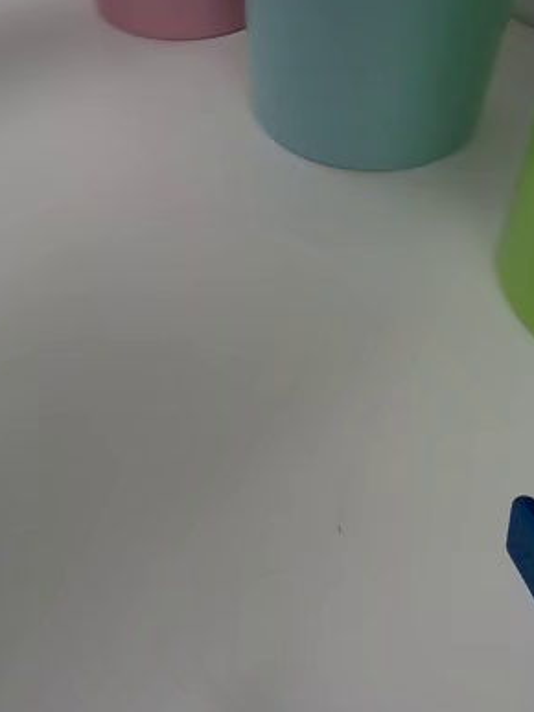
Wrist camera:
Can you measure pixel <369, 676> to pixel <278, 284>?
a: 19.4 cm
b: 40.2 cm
a

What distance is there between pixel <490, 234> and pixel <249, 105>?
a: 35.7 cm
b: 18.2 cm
b

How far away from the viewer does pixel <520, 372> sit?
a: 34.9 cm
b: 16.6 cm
a

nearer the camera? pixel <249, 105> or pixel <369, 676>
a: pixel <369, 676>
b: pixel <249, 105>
a

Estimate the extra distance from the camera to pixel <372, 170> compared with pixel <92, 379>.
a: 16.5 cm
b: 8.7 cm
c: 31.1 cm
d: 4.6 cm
b

